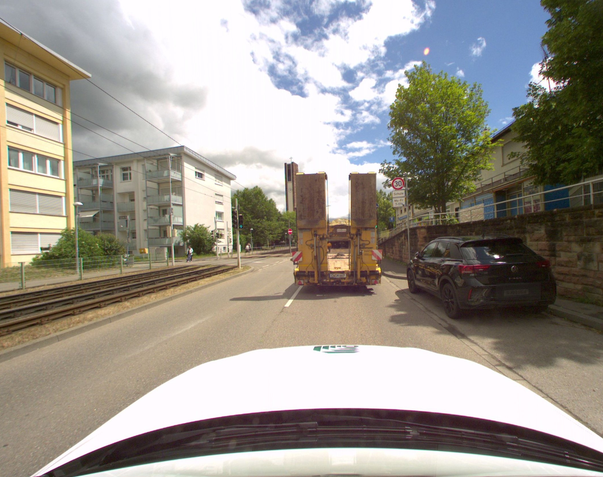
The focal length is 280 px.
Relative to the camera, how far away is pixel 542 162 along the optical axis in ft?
28.7

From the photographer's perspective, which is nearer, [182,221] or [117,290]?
[117,290]

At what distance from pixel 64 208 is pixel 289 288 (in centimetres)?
2162

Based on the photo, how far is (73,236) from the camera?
1881 cm

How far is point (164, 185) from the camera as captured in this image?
38.7 meters

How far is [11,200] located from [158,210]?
1946 cm

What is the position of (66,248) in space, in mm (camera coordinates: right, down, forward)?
(-13910, 580, 18363)

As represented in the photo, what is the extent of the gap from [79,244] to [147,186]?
23403 millimetres

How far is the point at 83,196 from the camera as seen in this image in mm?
41781

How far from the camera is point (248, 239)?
5527 cm

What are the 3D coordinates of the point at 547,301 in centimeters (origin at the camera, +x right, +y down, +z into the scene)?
(422, 107, 429)

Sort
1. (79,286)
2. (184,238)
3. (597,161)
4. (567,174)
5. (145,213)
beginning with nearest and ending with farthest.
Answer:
(597,161) → (567,174) → (79,286) → (184,238) → (145,213)

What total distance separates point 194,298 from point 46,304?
4.28m

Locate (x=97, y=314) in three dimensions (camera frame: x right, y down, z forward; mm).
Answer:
(-4740, 1763, 7125)

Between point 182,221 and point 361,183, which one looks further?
point 182,221

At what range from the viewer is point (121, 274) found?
57.5 feet

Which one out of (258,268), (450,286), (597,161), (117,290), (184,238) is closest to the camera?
(450,286)

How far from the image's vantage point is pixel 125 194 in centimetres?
4235

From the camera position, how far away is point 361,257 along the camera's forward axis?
767 cm

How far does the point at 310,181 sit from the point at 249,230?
53365 millimetres

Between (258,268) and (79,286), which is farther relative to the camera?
(258,268)

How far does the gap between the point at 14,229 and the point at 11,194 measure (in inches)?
83.6

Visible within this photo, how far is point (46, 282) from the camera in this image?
44.2ft
